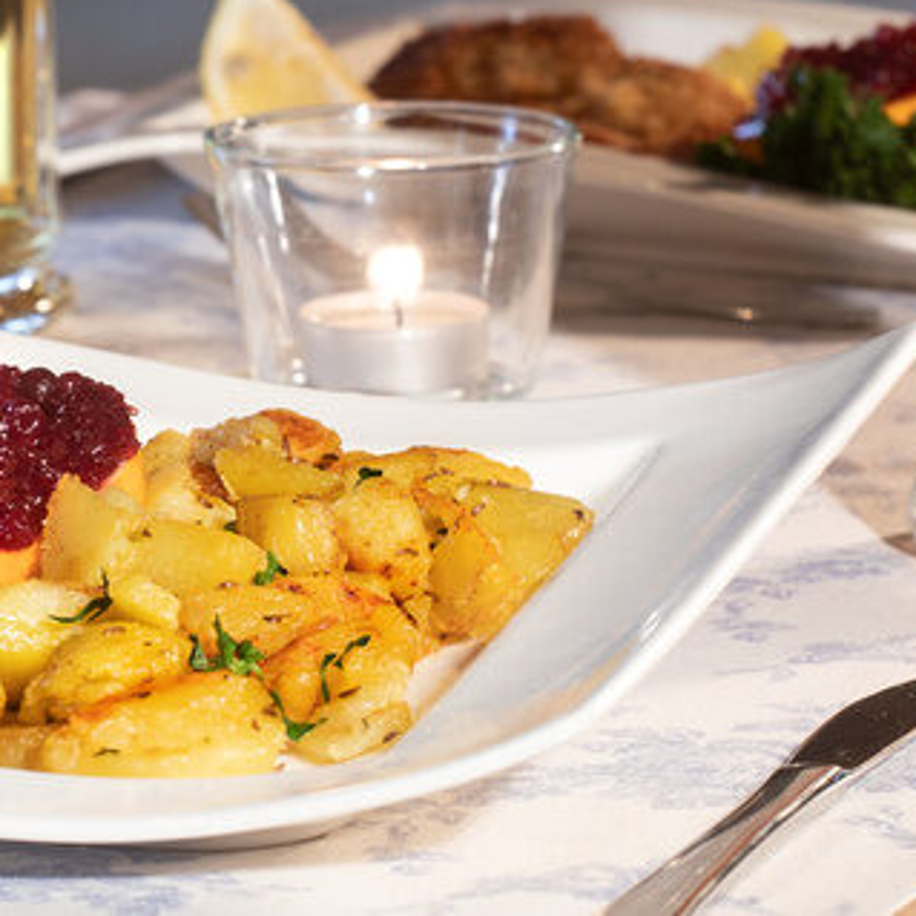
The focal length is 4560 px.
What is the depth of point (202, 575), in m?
0.795
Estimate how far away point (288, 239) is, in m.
0.990
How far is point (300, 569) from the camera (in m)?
0.806
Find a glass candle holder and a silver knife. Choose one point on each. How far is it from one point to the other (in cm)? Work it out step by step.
Glass candle holder: pixel (394, 242), depth ~ 99.0 cm
Silver knife: pixel (799, 788), depth ~ 75.9 cm
Difference in the image plane ~ 9.5 cm
Depth difference = 99.0 - 75.9 = 23.1 cm
Total distance = sqrt(difference in the image plane**2 + depth difference**2) = sqrt(9.5**2 + 23.1**2) = 25.0 cm
